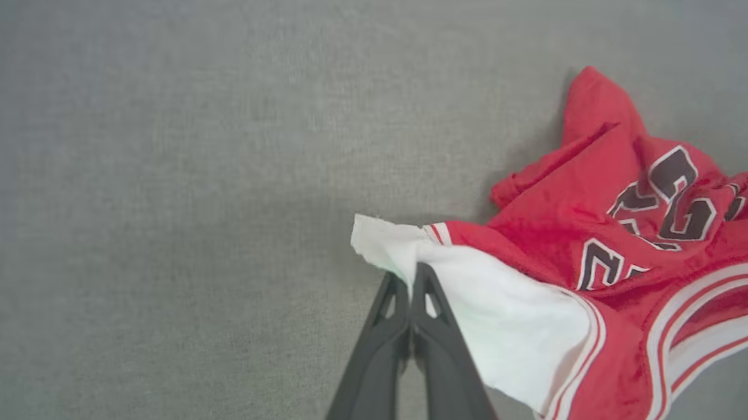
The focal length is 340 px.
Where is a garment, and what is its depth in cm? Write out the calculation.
Location: (695, 258)
Edge pixels: (563, 132), (720, 358)
Apparent size = √((720 - 563)² + (358 - 132)²) = 275 px
Physical size ≈ 19.7 cm
Distance = focal length · physical size / apparent size = 340 · 19.7 / 275 = 24.4 cm
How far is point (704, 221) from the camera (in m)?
0.234
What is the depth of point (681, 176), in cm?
25.5
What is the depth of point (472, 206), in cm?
26.0
